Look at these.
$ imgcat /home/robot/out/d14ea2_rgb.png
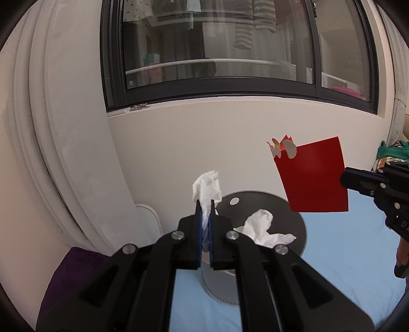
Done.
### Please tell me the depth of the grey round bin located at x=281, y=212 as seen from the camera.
31.8 centimeters

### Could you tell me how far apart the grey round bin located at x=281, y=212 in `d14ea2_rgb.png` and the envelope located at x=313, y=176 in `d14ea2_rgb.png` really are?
20.1 centimeters

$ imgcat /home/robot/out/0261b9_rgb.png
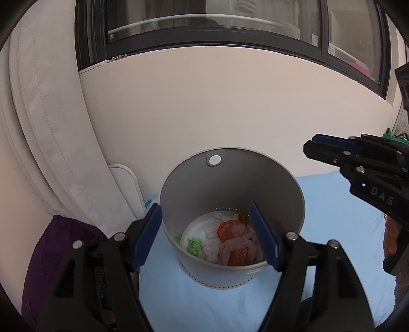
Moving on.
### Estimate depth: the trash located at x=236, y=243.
33.6 centimeters

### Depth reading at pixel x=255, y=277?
33.4 centimeters

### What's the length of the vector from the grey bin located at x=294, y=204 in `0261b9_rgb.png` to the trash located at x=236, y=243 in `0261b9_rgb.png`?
18.6 centimeters

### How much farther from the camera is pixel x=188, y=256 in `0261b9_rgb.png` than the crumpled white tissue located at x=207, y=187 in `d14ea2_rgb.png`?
2.9 centimeters

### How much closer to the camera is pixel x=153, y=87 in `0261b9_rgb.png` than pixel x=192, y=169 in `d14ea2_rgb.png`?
15.0 centimeters

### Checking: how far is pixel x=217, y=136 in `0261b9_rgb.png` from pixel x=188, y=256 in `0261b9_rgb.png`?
35.6 centimeters

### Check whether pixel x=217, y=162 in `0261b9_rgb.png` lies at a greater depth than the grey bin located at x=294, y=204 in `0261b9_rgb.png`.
yes

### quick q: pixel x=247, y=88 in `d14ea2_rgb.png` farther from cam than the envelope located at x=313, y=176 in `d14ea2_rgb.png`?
yes

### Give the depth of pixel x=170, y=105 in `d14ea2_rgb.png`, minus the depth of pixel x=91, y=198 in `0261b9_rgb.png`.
7.8 centimeters

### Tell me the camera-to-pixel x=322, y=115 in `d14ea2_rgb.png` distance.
45.0 centimeters

